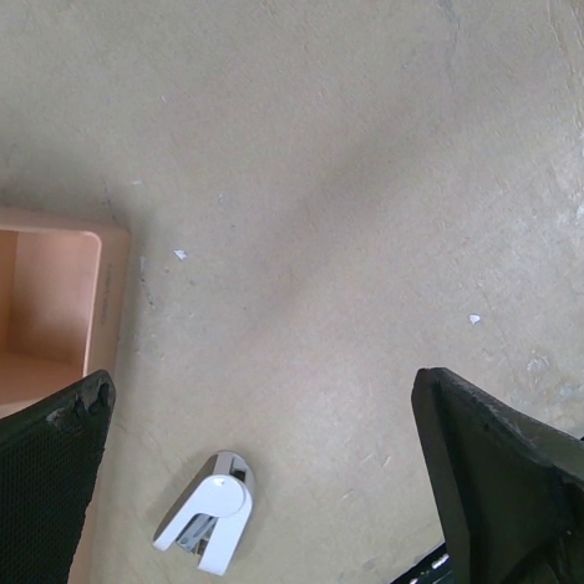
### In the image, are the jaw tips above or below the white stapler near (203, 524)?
Above.

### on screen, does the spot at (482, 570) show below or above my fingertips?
Below.

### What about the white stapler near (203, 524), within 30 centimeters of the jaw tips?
Yes.

